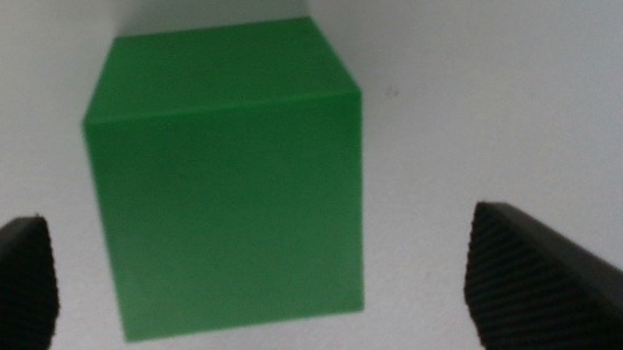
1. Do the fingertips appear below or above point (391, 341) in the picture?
Above
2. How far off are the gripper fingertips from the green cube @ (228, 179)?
About 2.7 centimeters
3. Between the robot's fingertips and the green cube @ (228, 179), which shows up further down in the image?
The robot's fingertips
